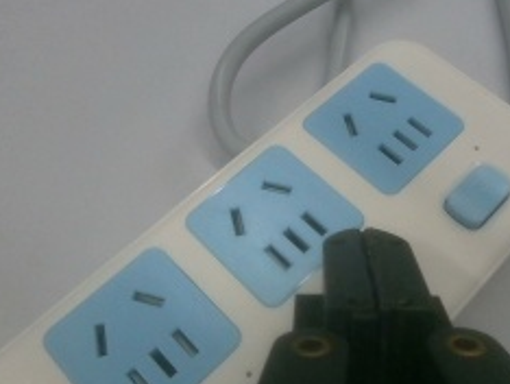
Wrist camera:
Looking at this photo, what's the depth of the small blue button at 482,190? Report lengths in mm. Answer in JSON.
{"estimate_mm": 124}
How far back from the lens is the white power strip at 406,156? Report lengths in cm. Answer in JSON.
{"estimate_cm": 12.9}
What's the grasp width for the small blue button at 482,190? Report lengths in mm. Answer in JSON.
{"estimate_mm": 11}
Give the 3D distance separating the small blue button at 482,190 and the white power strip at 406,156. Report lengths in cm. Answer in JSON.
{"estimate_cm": 2.2}
